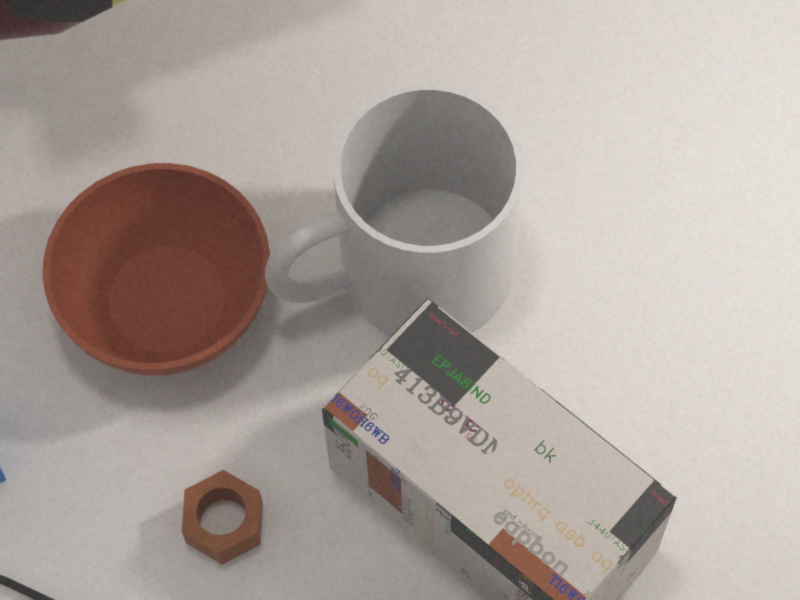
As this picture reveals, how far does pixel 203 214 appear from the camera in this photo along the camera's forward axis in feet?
2.959

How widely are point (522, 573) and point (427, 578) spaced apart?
8.4cm

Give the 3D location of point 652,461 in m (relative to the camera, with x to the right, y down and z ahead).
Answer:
(0.109, 0.070, 0.871)

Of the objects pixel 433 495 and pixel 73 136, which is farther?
pixel 73 136

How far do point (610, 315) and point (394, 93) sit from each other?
147mm

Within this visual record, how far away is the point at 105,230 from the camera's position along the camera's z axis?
90.0cm

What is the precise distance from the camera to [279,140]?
937 millimetres

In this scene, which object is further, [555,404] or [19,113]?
[19,113]

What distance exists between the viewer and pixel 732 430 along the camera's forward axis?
877 mm

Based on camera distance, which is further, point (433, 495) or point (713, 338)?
point (713, 338)

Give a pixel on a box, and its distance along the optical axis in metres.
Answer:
(491, 469), 0.793 metres

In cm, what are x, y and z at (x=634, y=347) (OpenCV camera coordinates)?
(10.4, 2.1, 89.3)

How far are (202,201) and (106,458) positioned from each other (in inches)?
4.80

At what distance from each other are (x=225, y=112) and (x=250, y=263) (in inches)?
3.59

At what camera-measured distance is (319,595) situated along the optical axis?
0.849 m

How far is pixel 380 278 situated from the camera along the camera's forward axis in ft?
2.771

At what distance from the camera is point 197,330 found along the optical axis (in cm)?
89.4

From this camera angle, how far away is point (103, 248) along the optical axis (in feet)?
2.957
